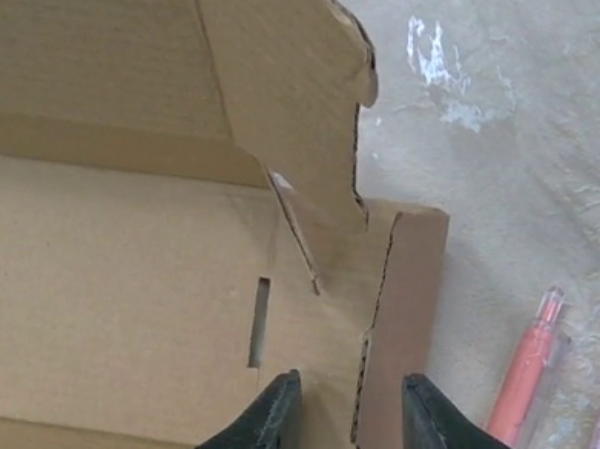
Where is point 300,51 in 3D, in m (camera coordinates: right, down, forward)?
(0.000, -0.026, 0.101)

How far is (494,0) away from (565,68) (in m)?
0.033

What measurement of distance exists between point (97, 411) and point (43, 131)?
0.301 ft

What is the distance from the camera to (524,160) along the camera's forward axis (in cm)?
21.2

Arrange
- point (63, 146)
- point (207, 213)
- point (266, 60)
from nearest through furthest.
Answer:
1. point (266, 60)
2. point (63, 146)
3. point (207, 213)

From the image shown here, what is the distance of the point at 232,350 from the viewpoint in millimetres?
213

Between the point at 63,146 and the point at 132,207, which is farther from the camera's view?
the point at 132,207

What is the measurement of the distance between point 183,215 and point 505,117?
109mm

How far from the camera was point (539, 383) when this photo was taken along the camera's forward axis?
19.6 centimetres

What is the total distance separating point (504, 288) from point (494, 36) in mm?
85

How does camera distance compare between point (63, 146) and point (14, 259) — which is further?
point (14, 259)

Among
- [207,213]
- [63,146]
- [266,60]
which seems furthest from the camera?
[207,213]

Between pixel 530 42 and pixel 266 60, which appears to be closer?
pixel 266 60

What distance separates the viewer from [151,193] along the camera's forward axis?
0.215 m

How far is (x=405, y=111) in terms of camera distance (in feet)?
0.736

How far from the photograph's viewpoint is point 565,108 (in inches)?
8.35

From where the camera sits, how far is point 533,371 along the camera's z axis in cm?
19.4

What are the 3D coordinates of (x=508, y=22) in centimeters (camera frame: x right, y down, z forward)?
(7.0, -6.8, 22.1)

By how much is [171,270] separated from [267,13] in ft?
0.423

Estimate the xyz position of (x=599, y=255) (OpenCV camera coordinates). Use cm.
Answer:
(9.5, 1.0, 20.2)

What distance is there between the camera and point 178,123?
15.9 cm

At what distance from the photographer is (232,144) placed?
0.164 metres

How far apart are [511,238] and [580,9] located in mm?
80
